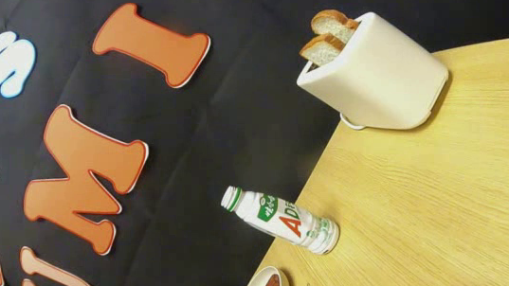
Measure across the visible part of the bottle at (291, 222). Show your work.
True size ≈ 17.0 cm
Opposite edges: (224, 196), (337, 241)
Size in the image = √((337 − 224)² + (241 − 196)²) = 122 px
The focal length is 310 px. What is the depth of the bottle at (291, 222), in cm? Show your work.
Distance from the camera = focal length × true size / size in the image = 310 × 17.0 / 122 = 43.2 cm
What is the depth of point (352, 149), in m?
0.531
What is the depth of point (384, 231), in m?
0.345
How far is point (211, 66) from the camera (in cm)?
66.0
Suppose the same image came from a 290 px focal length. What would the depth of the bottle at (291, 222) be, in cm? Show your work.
Distance from the camera = focal length × true size / size in the image = 290 × 17.0 / 122 = 40.4 cm
